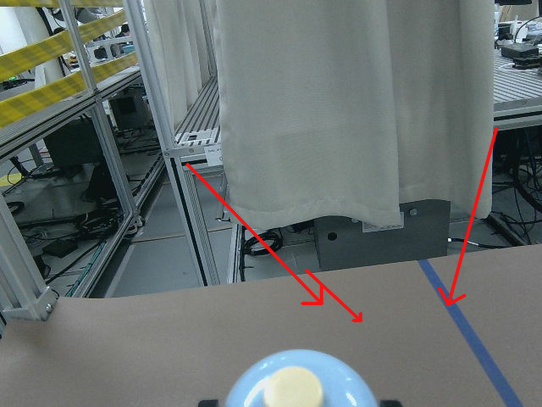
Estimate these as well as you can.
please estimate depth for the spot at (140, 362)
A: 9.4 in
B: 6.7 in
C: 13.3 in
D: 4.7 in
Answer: C
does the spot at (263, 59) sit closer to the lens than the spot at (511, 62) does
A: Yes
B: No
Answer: A
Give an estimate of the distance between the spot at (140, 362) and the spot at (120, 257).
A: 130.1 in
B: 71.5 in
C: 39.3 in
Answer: B
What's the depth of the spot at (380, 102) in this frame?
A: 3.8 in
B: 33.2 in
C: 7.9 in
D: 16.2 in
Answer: B
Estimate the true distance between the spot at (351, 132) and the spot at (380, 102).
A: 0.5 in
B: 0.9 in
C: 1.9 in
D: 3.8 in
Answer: D
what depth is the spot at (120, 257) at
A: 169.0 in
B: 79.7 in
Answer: B
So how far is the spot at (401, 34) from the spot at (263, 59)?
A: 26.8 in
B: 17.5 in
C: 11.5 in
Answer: C
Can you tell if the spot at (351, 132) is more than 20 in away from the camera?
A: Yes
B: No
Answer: A
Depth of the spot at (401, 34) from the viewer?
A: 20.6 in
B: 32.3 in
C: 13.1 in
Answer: B
